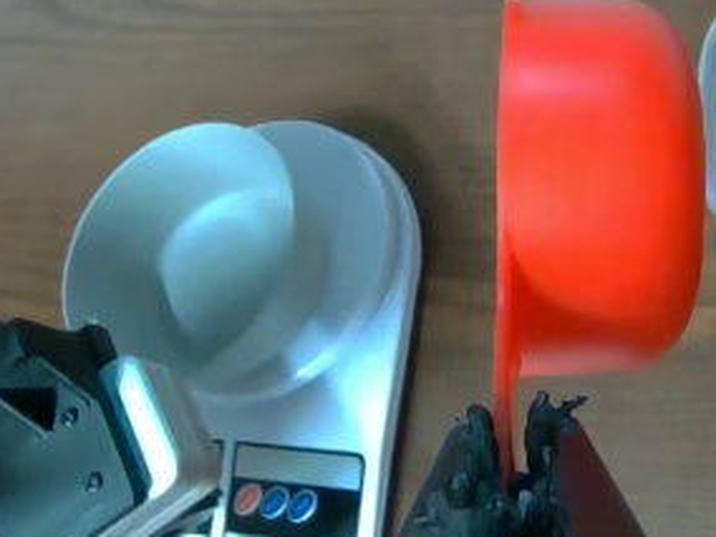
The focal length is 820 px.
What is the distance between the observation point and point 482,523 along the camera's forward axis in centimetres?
7.6

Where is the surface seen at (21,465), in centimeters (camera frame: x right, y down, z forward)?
(-9.0, 5.3, 24.5)

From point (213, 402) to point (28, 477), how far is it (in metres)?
0.16

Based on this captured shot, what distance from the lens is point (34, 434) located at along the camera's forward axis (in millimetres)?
244

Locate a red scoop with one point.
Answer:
(596,213)

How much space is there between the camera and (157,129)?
52.3cm

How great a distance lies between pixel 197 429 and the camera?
0.25 metres

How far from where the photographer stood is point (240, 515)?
0.39 m

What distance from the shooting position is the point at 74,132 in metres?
0.56

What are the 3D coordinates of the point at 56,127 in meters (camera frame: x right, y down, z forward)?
(-0.194, -0.094, 0.566)

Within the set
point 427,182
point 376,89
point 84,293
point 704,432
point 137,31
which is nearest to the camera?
point 704,432

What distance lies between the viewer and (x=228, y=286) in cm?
40.2

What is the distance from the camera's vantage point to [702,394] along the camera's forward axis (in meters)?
0.32

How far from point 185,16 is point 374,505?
35.0 centimetres

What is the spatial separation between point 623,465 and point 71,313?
0.24 m

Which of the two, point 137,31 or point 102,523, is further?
point 137,31

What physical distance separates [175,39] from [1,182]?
0.15m

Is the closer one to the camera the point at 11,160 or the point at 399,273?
the point at 399,273
